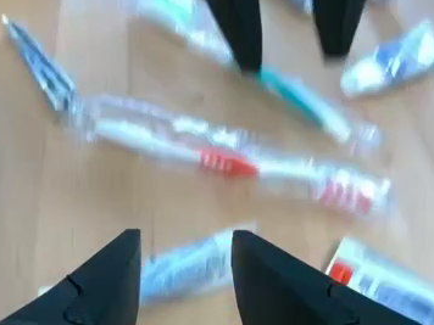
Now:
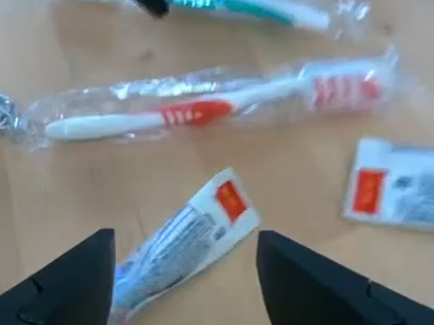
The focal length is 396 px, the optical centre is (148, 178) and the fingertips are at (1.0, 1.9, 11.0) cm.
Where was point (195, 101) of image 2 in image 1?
[232, 157]
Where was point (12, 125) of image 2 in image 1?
[70, 111]
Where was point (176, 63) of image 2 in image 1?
[220, 115]
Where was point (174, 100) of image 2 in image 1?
[216, 149]
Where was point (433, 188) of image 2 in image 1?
[386, 294]
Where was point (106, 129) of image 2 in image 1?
[149, 147]
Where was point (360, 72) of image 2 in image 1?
[361, 187]
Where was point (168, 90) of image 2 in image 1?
[214, 138]
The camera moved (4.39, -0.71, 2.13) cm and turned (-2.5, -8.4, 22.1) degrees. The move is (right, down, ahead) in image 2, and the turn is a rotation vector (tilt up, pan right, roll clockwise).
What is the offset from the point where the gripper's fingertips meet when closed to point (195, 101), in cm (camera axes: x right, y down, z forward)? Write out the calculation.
Same point in image 1: (232, 157)
Lens distortion: small
Corrected for the turn = (232, 157) rotated by (2.5, 8.4, -22.1) degrees = (276, 96)
Shift in x = 276 − 195 = 81 px
Pixels from centre = 276 − 148 = 128 px
Depth = (focal length × move right − pixels from centre × move ahead) / shift = (396 × 4.39 − 128 × 2.13) / 81 = (1738.44 − 272.64) / 81 = 1465.8 / 81 = 18.1 cm
Right of the camera = (x − centre x) × depth / focal length = (195 − 148) × 18.1 / 396 = 2.1 cm
Down from the camera = (y − centre y) × depth / focal length = (101 − 178) × 18.1 / 396 = -3.5 cm
Offset = (right, down, depth) − fingertips = (2.1, -3.5, 18.1) − (1.0, 1.9, 11.0) = (1.1, -5.4, 7.1) cm
Between the fingers? no
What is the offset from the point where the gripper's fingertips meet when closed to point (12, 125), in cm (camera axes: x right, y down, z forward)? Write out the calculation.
Same point in image 1: (70, 111)
Lens distortion: small
Corrected for the turn = (70, 111) rotated by (2.5, 8.4, -22.1) degrees = (105, 118)
Shift in x = 105 − 12 = 93 px
Pixels from centre = 105 − 148 = -43 px
Depth = (focal length × move right − pixels from centre × move ahead) / shift = (396 × 4.39 − (-43) × 2.13) / 93 = (1738.44 − (-91.59)) / 93 = 1830.03 / 93 = 19.7 cm
Right of the camera = (x − centre x) × depth / focal length = (12 − 148) × 19.7 / 396 = -6.8 cm
Down from the camera = (y − centre y) × depth / focal length = (125 − 178) × 19.7 / 396 = -2.6 cm
Offset = (right, down, depth) − fingertips = (-6.8, -2.6, 19.7) − (1.0, 1.9, 11.0) = (-7.8, -4.5, 8.7) cm
Between the fingers? no
